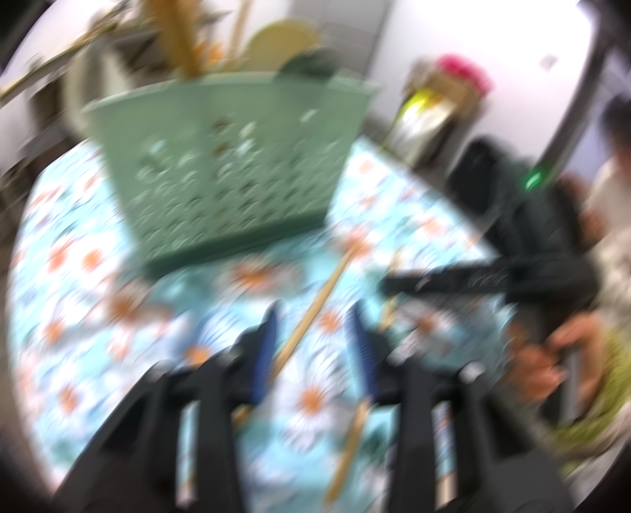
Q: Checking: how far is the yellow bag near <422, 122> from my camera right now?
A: 1.214 metres
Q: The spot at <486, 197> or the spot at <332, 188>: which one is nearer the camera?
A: The spot at <332, 188>
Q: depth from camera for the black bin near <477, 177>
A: 1.151 metres
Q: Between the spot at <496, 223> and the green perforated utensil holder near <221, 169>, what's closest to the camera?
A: The green perforated utensil holder near <221, 169>
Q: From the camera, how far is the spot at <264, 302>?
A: 0.169 metres
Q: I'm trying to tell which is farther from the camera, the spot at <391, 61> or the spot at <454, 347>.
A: The spot at <391, 61>
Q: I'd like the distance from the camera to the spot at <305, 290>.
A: 0.183 metres
